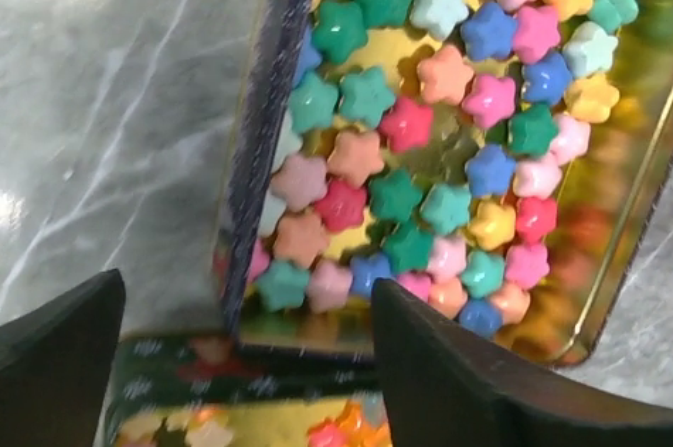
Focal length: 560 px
Is the shallow gold metal tin at pixel (x=611, y=188) positioned to the left or right of the gripper in this frame?
=> Right
Quick one: depth of the shallow gold metal tin at pixel (x=611, y=188)?
=> 24.2 cm
